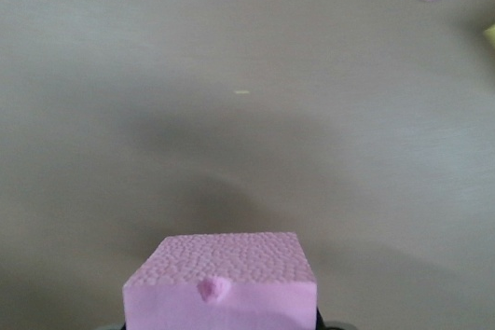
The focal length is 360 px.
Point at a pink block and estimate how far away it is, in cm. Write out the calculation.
Pixel: (219, 306)
Edge pixels: (125, 311), (315, 311)
Apparent size = 315 - 125 = 190 px
Physical size ≈ 6.0 cm
Depth = focal length · physical size / apparent size = 360 · 6.0 / 190 = 11.4 cm
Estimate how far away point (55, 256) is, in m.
0.292
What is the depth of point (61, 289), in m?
0.293
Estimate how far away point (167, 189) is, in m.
0.273
